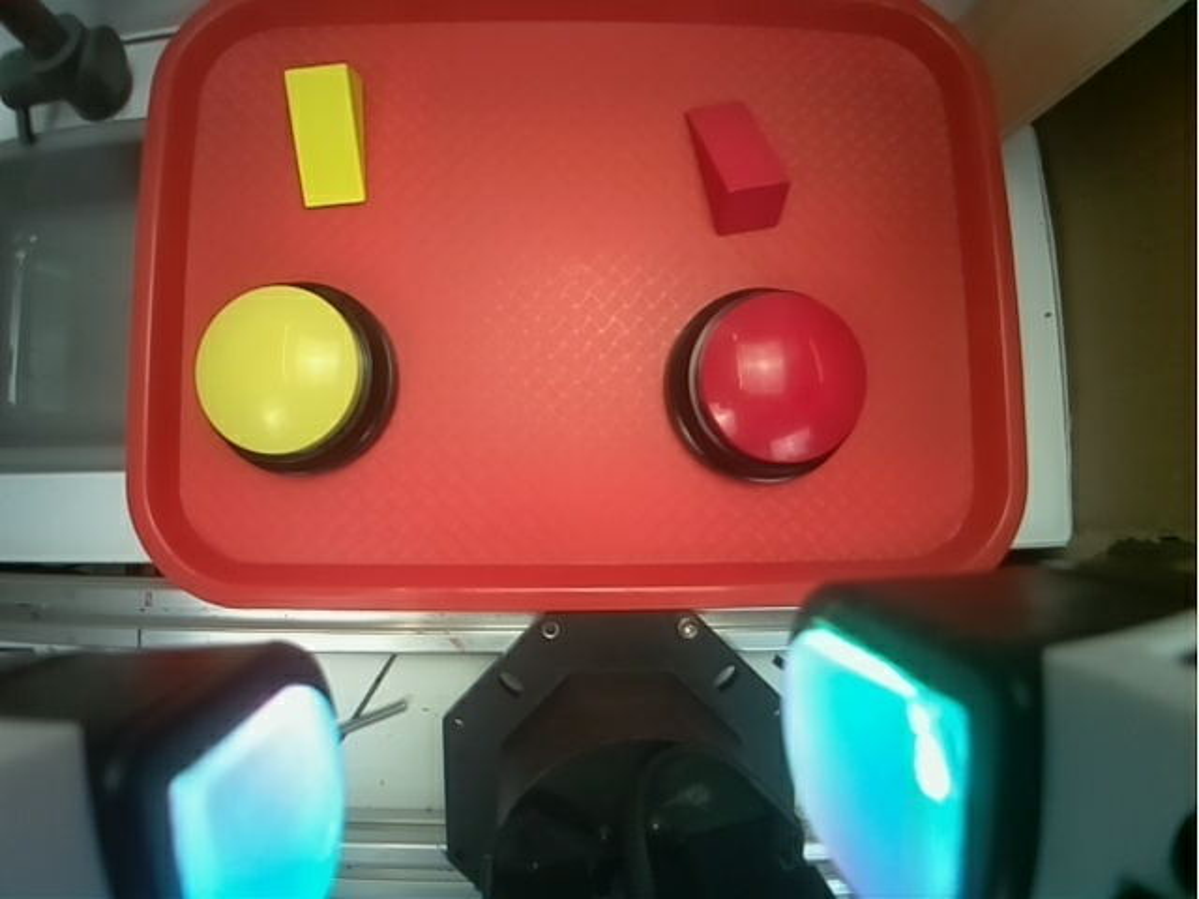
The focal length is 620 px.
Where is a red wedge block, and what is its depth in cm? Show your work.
Pixel: (740, 167)
Opposite edges: (725, 104), (757, 229)
Size in the image = √((757 − 725)² + (229 − 104)²) = 129 px
Physical size ≈ 6.5 cm
Distance = focal length × physical size ÷ size in the image = 620 × 6.5 ÷ 129 = 31.2 cm
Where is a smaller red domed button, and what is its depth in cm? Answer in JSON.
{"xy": [782, 375], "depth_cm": 26.7}
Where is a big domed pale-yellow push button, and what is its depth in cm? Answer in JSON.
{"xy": [283, 371], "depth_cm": 26.1}
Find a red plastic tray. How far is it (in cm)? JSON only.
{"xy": [564, 564], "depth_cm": 29.7}
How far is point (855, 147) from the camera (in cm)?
31.1
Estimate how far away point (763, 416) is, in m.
0.269
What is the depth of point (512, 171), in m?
0.305
